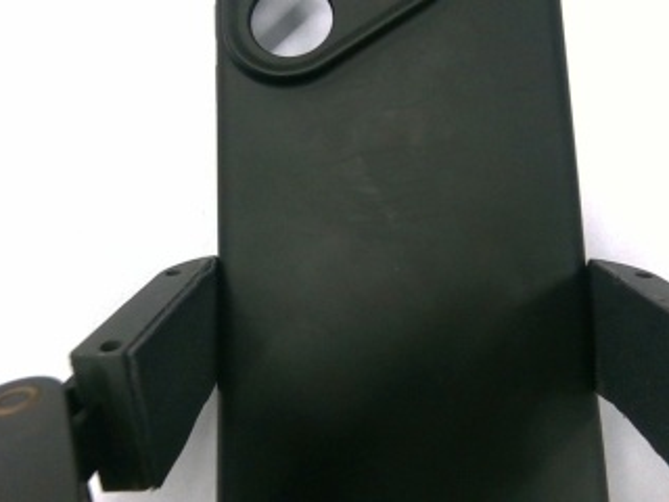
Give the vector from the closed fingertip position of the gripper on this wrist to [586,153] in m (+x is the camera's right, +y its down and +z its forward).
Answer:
(0.049, -0.033, 0.001)

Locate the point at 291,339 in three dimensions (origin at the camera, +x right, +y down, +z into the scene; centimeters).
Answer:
(-0.8, 1.6, 8.4)

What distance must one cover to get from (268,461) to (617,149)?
112 millimetres

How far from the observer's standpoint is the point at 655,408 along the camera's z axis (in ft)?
0.222

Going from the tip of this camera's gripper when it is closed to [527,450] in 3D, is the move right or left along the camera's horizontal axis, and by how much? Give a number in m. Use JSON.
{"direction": "right", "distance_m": 0.020}

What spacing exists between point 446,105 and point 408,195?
20 millimetres

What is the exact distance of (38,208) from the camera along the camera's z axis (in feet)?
0.392

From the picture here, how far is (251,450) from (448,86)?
79 millimetres

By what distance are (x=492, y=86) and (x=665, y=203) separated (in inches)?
2.45

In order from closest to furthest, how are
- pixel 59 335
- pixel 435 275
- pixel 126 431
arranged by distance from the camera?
pixel 126 431, pixel 435 275, pixel 59 335

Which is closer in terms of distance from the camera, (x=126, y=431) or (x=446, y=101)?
(x=126, y=431)

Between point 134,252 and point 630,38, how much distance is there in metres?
0.142

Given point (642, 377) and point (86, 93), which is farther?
point (86, 93)

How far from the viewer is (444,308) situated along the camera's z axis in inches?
3.26

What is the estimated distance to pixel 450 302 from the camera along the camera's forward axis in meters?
0.083

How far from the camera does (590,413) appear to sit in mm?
84

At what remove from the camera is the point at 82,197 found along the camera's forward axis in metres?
0.120

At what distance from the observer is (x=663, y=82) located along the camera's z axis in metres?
0.115

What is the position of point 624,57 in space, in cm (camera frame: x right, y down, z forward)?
(7.8, -5.2, 11.6)

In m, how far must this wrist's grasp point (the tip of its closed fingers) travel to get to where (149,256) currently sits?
0.064

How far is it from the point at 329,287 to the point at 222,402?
2.9 centimetres

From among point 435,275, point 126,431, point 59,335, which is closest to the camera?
point 126,431

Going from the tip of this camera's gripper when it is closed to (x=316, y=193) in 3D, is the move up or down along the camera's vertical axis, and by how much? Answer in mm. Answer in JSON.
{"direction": "up", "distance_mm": 18}

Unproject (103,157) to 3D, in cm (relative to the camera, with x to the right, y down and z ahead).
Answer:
(-5.9, -2.4, 12.1)

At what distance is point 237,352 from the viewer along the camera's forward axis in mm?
86

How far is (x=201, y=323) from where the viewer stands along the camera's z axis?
82 mm

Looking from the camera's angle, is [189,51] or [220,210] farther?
[189,51]
